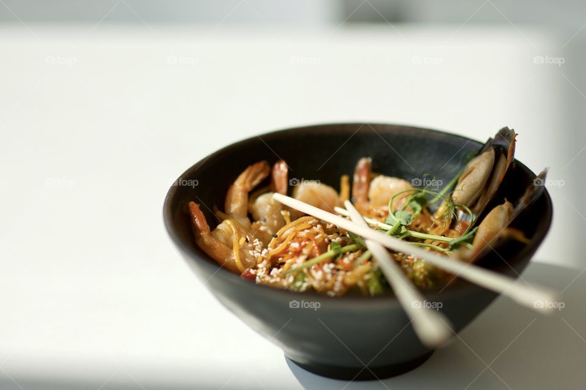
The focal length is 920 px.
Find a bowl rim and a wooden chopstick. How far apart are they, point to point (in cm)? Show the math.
Bowl rim: pixel (315, 296), depth ~ 41.6 cm
Wooden chopstick: pixel (439, 261), depth ~ 43.1 cm
Gap in the image plane ~ 6.0 cm
Depth gap = 43.1 - 41.6 = 1.5 cm
Total distance = sqrt(gap in the image plane**2 + depth gap**2) = sqrt(6.0**2 + 1.5**2) = 6.2 cm
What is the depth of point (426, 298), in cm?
41.3
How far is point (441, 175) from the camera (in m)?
0.572
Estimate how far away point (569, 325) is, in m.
0.536
